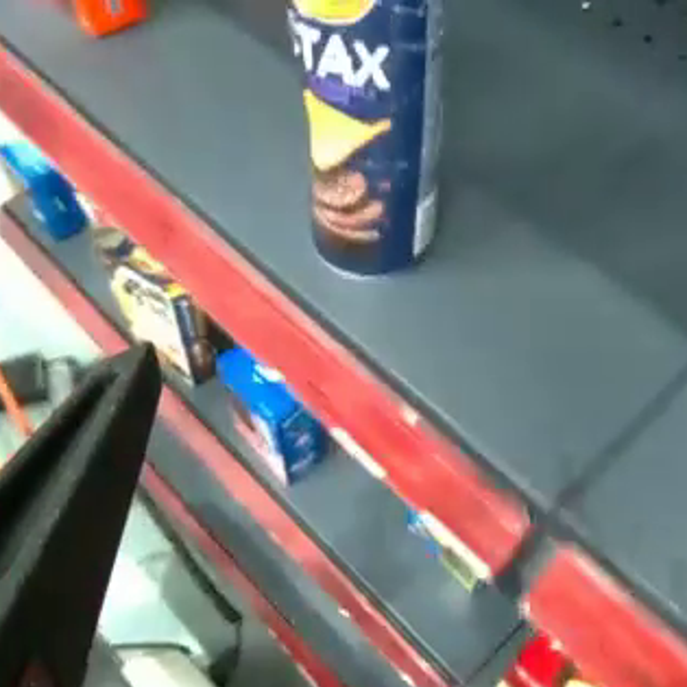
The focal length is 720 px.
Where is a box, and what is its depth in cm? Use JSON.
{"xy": [282, 428], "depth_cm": 67.6}
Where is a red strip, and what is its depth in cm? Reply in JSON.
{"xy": [631, 653], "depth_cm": 29.4}
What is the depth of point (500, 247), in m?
0.383
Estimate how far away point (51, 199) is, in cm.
89.2
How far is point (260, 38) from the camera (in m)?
0.491
